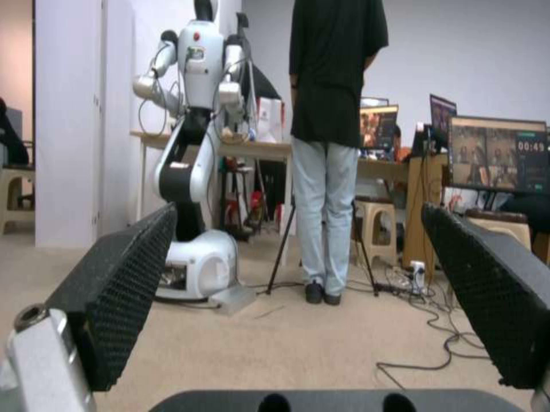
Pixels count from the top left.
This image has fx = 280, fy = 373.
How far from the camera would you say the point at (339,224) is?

~1.63 m

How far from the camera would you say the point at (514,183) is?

~1.72 m

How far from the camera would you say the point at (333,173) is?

~1.58 m

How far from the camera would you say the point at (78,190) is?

~2.20 m

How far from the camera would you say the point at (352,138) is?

~1.51 m

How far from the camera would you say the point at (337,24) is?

~1.42 m

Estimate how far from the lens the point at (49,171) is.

~2.15 m

